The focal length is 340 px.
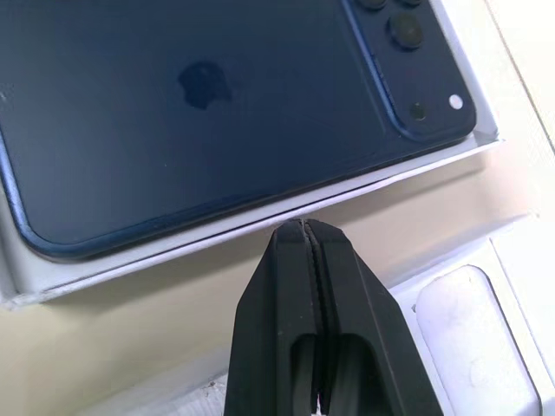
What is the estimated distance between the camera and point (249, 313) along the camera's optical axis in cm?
6.6

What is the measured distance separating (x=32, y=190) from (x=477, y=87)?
19.2 cm

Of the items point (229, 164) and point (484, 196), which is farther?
point (484, 196)

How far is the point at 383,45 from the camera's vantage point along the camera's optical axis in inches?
5.65

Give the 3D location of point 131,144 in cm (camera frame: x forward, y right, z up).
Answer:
(10.2, -4.2, 1.9)

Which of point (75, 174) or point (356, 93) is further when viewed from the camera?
point (356, 93)

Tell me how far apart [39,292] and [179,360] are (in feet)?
0.163

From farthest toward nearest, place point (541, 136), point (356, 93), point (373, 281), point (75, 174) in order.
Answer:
point (541, 136) → point (356, 93) → point (75, 174) → point (373, 281)

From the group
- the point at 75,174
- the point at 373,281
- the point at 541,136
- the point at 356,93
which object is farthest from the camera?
the point at 541,136

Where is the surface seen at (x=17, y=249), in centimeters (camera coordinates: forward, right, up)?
(9.5, -7.1, -1.2)

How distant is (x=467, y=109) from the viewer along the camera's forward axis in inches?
6.17

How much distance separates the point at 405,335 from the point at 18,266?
0.334 feet

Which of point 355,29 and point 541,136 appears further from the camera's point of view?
point 541,136

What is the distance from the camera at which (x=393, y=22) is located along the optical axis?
14.7 centimetres

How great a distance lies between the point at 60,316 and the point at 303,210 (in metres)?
0.087

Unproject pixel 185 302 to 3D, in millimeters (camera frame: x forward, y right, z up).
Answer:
(120, -31, -33)

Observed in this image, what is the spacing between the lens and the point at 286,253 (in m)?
0.074

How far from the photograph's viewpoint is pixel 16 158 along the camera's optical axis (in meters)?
0.093

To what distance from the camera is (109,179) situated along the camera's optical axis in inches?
3.89

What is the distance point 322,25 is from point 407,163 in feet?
0.215

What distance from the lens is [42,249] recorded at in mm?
93

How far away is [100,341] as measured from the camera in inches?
4.44
